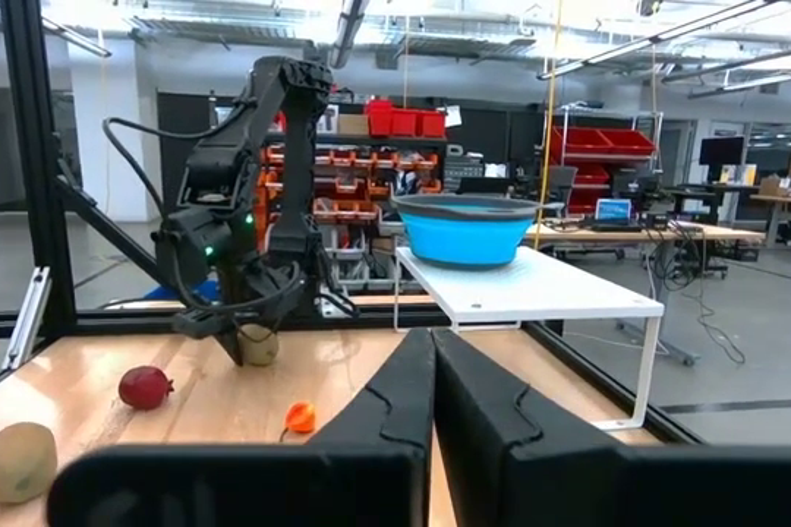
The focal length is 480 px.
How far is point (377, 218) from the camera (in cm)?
232.7
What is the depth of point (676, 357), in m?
2.759
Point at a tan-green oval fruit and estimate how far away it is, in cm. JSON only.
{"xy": [19, 456], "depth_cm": 36.7}
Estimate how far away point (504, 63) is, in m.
4.894
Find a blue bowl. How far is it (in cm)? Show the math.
Location: (465, 229)
Opposite edges: (406, 230), (526, 230)
Span in pixels = 526 - 406 = 120 px
Actual span ≈ 14.8 cm
Distance from the camera = focal length * actual span / span in pixels = 480 * 14.8 / 120 = 59.2 cm
